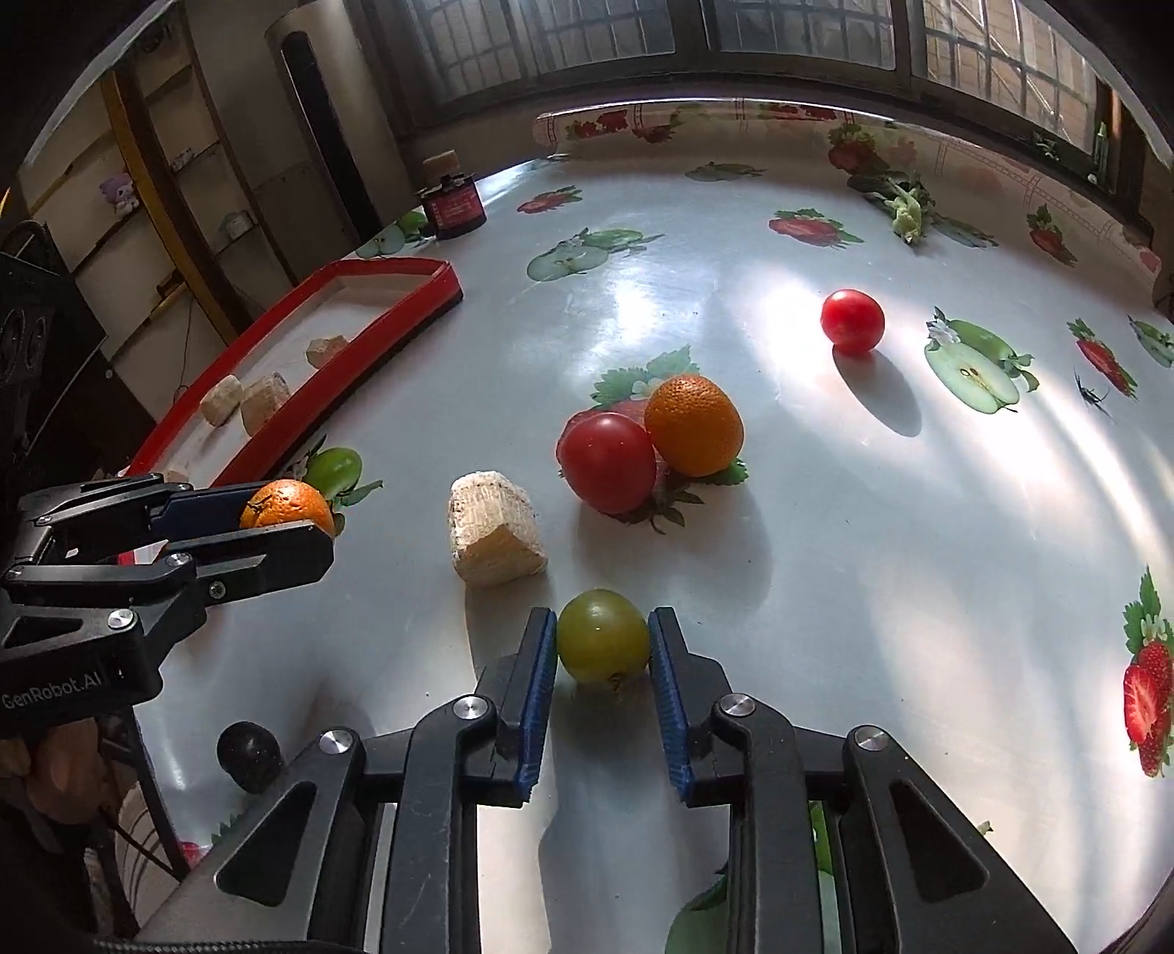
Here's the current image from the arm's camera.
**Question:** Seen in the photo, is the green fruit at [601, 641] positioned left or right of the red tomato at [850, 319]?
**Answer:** Left.

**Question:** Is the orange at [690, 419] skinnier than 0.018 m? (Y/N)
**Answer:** N.

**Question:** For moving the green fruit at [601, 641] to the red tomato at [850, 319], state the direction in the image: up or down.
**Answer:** Up.

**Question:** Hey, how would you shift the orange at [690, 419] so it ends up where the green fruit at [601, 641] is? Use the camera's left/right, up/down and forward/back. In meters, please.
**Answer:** Left by 0.029 m, down by 0.061 m, back by 0.029 m.

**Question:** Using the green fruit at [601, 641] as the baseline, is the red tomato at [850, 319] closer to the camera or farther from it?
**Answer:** Farther.

